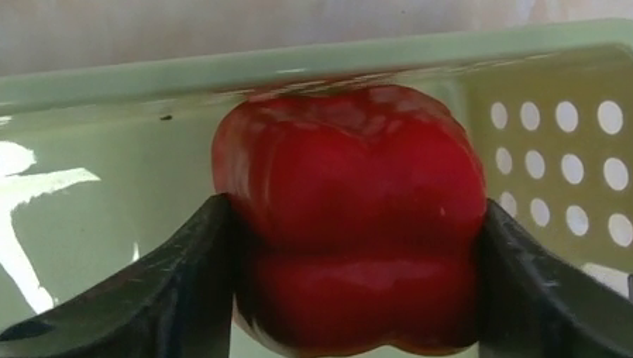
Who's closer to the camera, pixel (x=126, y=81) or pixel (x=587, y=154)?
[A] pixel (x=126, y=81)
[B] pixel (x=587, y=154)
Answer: A
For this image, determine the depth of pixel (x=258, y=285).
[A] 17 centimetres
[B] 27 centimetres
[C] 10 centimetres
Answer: C
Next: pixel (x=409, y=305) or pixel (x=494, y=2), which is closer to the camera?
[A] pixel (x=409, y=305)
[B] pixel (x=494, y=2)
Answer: A
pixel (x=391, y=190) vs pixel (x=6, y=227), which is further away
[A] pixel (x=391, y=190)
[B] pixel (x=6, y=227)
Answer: B
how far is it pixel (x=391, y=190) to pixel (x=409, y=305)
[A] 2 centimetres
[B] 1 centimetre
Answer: A
